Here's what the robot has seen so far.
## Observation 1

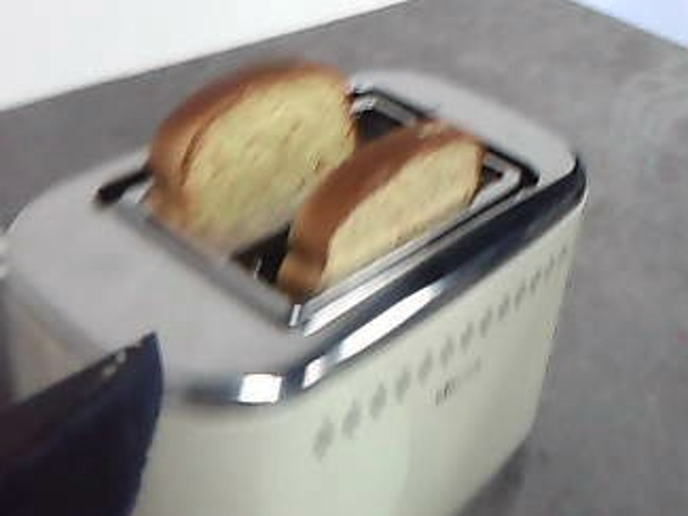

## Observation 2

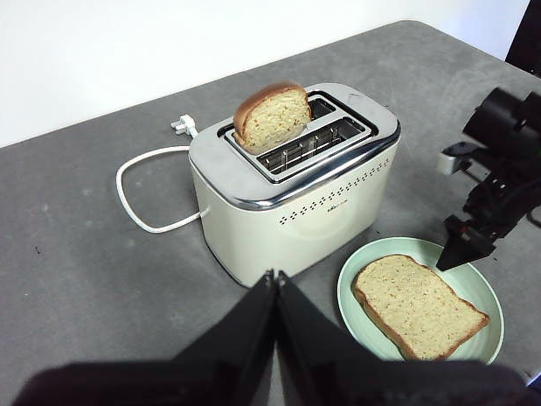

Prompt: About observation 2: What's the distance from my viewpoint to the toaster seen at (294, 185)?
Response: About 40.9 cm.

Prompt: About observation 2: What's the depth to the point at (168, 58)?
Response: Close to 81.1 cm.

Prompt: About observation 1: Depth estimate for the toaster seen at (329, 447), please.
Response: Approximately 36.5 cm.

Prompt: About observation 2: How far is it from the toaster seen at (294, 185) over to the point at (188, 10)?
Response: Approximately 53.9 cm.

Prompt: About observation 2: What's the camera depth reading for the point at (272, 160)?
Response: Its depth is about 44.4 cm.

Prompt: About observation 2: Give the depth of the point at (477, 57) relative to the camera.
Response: Maybe 97.4 cm.

